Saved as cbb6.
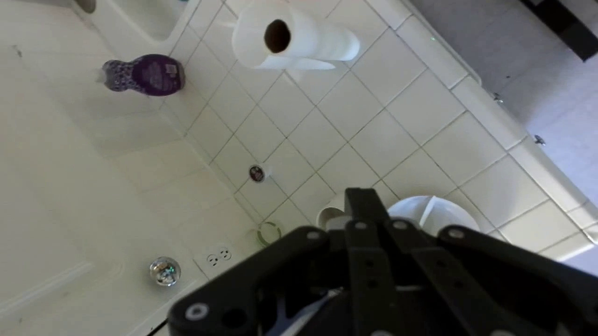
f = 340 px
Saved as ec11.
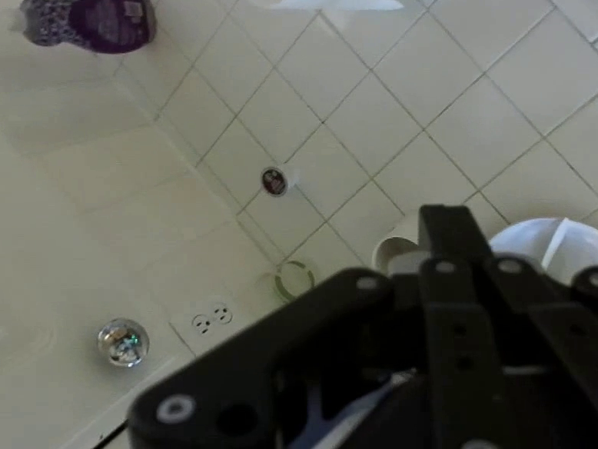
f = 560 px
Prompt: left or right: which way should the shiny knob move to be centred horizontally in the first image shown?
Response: Right

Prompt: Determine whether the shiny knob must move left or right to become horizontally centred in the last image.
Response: Right

